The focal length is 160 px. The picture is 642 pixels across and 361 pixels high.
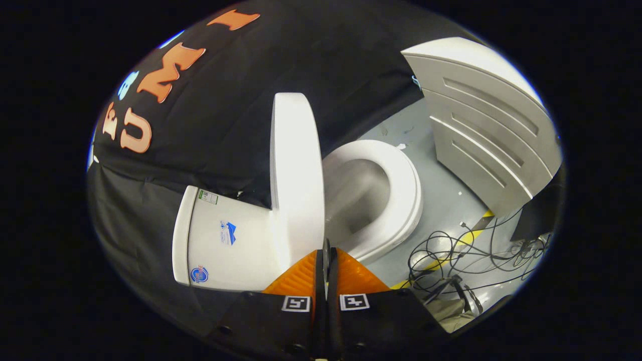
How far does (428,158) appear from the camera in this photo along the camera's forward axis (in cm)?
56.5

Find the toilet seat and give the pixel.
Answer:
(401,195)

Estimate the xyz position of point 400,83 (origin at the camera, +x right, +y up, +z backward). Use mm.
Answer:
(475, 742, -747)

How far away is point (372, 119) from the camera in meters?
0.943

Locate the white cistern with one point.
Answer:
[225,245]

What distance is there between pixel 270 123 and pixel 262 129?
5.8 cm

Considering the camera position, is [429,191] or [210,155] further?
[210,155]

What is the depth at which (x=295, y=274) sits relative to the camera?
0.097 meters

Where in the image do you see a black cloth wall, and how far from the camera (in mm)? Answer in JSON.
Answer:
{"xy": [210, 130], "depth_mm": 668}

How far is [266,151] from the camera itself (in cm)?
94.4

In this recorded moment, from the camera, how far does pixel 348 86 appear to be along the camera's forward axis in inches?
28.37

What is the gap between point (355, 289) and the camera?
0.078 m

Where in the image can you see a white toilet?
(301,210)

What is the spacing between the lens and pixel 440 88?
0.195 metres

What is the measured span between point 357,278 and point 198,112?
0.927 m

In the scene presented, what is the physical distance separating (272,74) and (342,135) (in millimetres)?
629

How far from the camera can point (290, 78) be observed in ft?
1.978

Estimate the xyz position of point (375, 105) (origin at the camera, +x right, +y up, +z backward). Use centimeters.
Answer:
(31.8, 59.0, -87.3)

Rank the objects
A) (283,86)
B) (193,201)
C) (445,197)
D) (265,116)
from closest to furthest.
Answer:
(193,201) < (445,197) < (283,86) < (265,116)

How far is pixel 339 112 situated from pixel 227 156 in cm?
73.8

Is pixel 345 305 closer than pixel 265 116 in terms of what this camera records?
Yes

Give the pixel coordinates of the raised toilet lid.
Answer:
(296,175)

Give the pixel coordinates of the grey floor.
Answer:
(451, 200)
